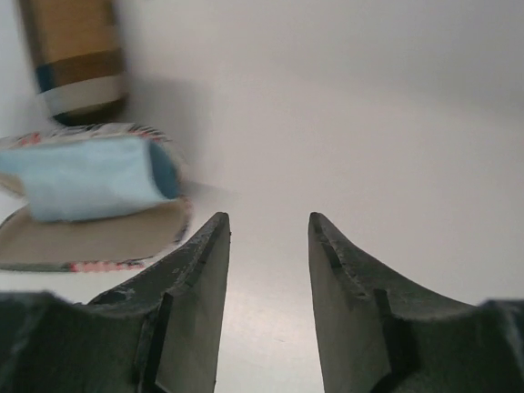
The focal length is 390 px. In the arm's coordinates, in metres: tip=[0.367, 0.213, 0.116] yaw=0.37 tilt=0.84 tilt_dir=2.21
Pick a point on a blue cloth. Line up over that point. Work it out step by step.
Blue cloth: pixel (88, 179)
Where the gripper would land: (316, 186)
Error right in the picture: about -0.152 m
Error up in the picture: about 0.004 m
Picture right, in the arm's axes = (cos(yaw), sin(yaw)) = (cos(0.37), sin(0.37)) = (0.932, 0.362)
Picture up, in the arm's axes = (-sin(yaw), cos(yaw)) = (-0.362, 0.932)
Move = error right * picture right + error up * picture up = -0.152 * (0.932, 0.362) + 0.004 * (-0.362, 0.932) = (-0.143, -0.051) m
New position = tip + move = (0.367, 0.213) + (-0.143, -0.051) = (0.224, 0.162) m
Distance to move = sqrt((-0.143)^2 + (-0.051)^2) = 0.152 m
Lined up before moving (within 0.02 m)? 0.152 >= 0.02, so no
